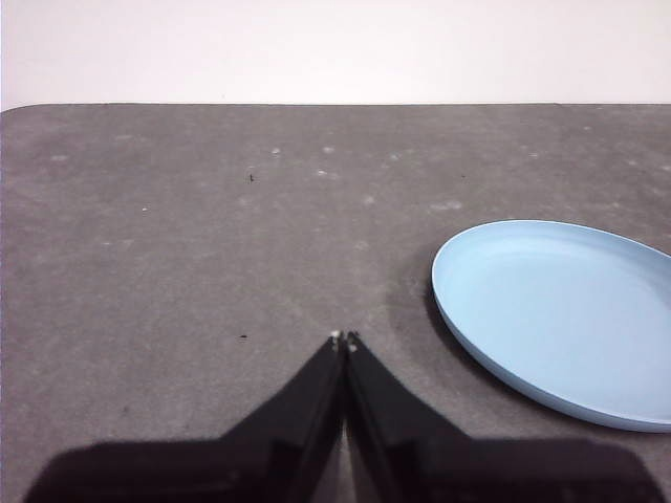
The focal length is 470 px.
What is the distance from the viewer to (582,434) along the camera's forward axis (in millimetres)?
253

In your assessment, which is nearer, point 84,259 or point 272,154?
point 84,259

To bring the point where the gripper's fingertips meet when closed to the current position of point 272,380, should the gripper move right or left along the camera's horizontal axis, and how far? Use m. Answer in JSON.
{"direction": "left", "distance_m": 0.041}

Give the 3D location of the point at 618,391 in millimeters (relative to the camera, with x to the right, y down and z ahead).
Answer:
(157, 80, 273)

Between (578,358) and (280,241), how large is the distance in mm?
238

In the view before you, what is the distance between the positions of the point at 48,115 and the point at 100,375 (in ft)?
1.72

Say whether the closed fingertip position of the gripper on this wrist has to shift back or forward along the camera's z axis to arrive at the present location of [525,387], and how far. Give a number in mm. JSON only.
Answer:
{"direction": "forward", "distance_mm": 120}

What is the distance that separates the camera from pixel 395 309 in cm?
33.4

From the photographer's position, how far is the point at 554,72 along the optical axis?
0.80 metres

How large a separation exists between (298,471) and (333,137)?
1.940ft

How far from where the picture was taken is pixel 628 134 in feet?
2.29

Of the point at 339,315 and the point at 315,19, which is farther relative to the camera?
the point at 315,19

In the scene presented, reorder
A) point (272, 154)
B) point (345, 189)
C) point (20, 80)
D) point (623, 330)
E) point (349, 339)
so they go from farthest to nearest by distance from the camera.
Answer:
point (20, 80) > point (272, 154) > point (345, 189) > point (623, 330) > point (349, 339)

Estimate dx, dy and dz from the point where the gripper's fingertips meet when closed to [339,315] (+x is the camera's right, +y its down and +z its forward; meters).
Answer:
(-0.003, 0.017, 0.193)

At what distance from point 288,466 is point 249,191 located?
438 millimetres

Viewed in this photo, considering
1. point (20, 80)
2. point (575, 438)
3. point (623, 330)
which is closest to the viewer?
point (575, 438)

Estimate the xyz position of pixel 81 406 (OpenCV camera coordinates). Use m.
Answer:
(-0.139, 0.082, 0.254)

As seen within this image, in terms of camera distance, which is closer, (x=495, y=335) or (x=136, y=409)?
(x=136, y=409)

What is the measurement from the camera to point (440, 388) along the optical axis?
0.28 meters

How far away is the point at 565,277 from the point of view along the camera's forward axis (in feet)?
1.21

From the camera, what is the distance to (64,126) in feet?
2.03

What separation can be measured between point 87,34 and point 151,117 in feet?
0.49

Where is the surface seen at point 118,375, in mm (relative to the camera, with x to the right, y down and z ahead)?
(-128, 70, 273)

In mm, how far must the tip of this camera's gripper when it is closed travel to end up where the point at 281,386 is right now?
152

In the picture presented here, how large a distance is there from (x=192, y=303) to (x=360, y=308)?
11.6cm

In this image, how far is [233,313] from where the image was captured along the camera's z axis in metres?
0.32

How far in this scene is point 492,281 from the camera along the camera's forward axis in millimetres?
360
